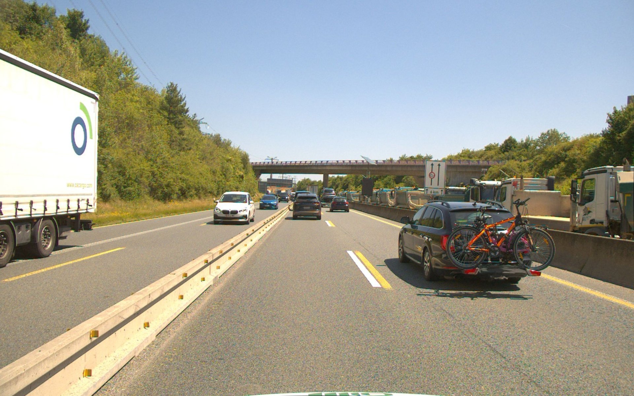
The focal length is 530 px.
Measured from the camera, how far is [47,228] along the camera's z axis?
40.1 ft

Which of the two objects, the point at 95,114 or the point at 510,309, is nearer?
the point at 510,309

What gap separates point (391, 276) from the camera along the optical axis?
33.4 feet

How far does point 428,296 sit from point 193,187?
4961 centimetres

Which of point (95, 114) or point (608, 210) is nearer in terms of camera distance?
point (95, 114)

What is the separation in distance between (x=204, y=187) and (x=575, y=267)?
5696 centimetres

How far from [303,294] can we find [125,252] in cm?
709

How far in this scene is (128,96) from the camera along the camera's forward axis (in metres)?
48.4

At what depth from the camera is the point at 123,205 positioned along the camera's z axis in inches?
1417

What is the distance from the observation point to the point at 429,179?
105 feet

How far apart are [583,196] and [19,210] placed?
1595cm

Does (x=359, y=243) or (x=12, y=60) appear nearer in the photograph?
(x=12, y=60)

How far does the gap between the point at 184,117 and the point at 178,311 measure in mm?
65001

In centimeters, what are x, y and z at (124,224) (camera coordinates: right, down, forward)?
(-909, 131, 2448)

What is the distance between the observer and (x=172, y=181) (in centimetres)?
4759

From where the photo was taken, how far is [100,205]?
15134 millimetres

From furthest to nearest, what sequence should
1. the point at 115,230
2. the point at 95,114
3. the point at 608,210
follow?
the point at 115,230 → the point at 608,210 → the point at 95,114

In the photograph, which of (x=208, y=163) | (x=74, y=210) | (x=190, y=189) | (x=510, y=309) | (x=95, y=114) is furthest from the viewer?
(x=208, y=163)

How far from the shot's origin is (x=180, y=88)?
218 feet

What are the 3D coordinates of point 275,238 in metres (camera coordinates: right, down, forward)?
(-1.63, 1.47, 18.68)

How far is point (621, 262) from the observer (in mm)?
10434

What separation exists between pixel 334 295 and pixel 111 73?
147ft

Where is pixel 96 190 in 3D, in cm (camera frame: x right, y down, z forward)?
(-625, -11, 1478)
